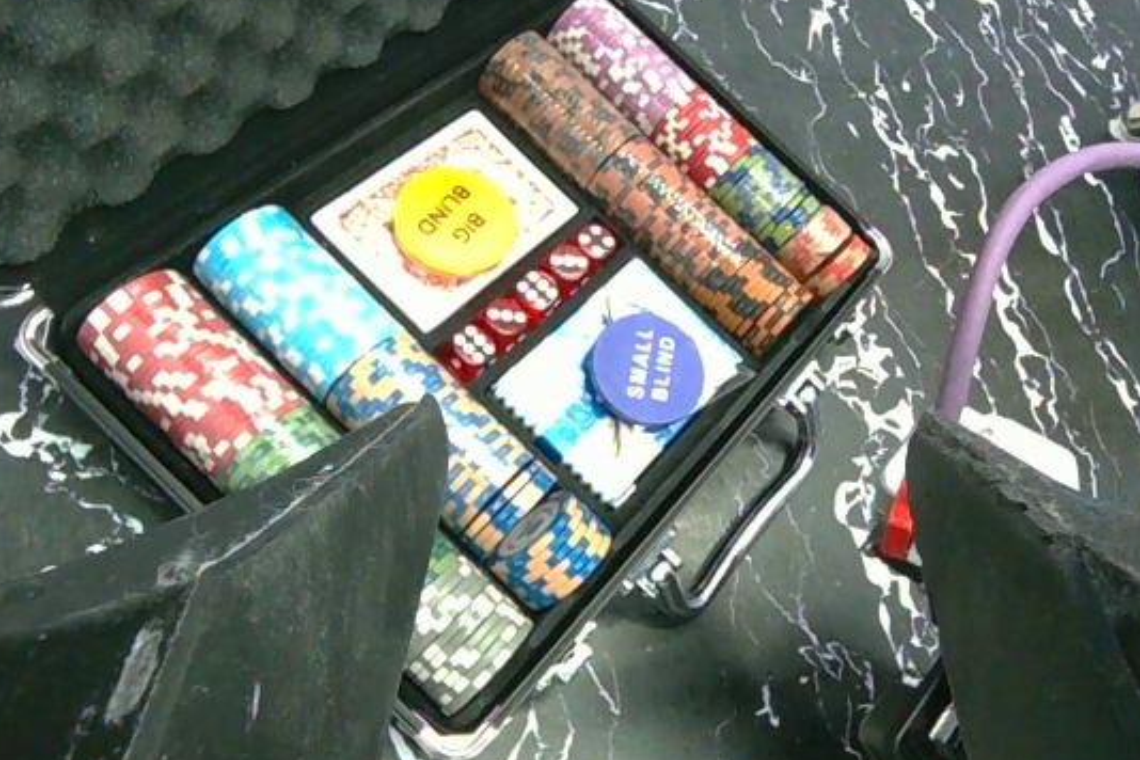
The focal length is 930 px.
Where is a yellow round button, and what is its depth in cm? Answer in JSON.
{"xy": [451, 208], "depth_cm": 37.1}
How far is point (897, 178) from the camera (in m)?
0.520
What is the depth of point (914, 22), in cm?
58.4
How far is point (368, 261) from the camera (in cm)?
35.9
